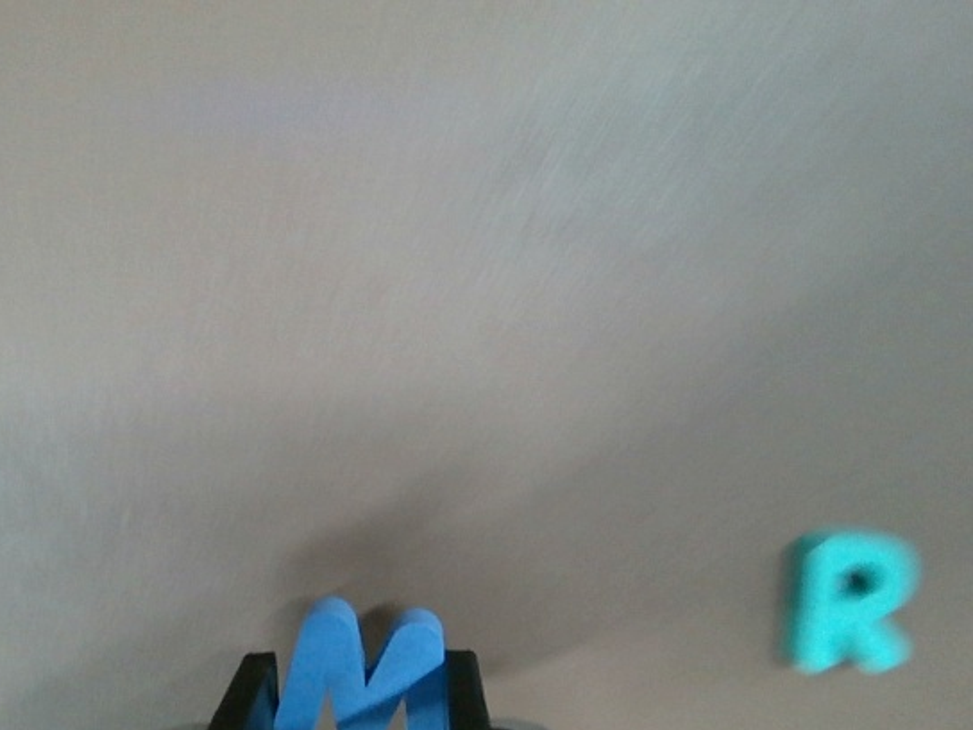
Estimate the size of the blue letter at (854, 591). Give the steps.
Physical span ~ 3.4 cm
Endpoints: (854, 532), (854, 661)
Span in pixels = 661 - 532 = 129 px
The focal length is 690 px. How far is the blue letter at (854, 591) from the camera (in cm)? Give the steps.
Distance from the camera = focal length * physical span / span in pixels = 690 * 3.4 / 129 = 18.2 cm
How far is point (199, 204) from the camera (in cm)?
15.8
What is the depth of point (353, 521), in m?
0.169
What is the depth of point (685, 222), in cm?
16.2
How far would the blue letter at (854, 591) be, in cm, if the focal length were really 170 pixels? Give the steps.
Distance from the camera = focal length * physical span / span in pixels = 170 * 3.4 / 129 = 4.5 cm
